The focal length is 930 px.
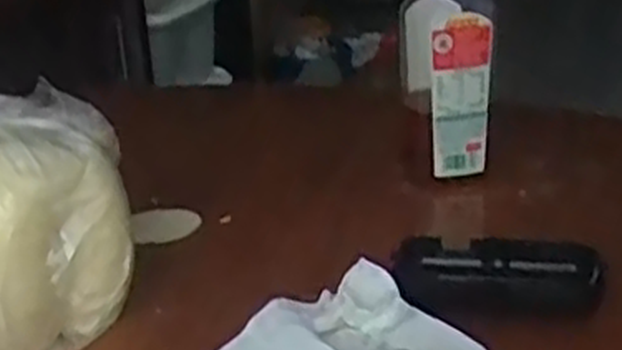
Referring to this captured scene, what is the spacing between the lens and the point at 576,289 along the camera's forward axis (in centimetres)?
52.2

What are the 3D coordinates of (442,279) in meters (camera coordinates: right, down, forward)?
(0.076, 0.061, 0.553)

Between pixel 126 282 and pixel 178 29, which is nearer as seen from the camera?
pixel 126 282

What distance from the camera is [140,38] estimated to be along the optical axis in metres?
1.545

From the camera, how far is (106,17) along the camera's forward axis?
4.736 ft

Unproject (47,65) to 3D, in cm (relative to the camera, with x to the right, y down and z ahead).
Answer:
(-40.6, -16.9, 141.5)

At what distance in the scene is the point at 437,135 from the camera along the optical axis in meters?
0.690

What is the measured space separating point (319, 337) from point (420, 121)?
0.808ft

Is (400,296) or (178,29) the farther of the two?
(178,29)

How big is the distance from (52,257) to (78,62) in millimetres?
1004

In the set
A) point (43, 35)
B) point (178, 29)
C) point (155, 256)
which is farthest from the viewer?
point (178, 29)

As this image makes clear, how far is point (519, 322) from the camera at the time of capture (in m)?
0.516

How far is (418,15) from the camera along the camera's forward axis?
66.4 cm

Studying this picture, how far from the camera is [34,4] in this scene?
1379 mm

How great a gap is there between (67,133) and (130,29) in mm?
1016

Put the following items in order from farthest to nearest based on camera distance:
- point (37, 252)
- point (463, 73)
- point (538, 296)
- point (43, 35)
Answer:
point (43, 35) > point (463, 73) > point (538, 296) > point (37, 252)

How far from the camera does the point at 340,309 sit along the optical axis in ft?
1.645

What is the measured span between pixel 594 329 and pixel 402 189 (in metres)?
0.212

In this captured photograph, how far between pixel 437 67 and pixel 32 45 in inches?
35.38

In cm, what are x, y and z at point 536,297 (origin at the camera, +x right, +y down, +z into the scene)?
(12.5, 6.8, 52.7)

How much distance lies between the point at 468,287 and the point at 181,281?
0.171 m

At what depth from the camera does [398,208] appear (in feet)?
2.216
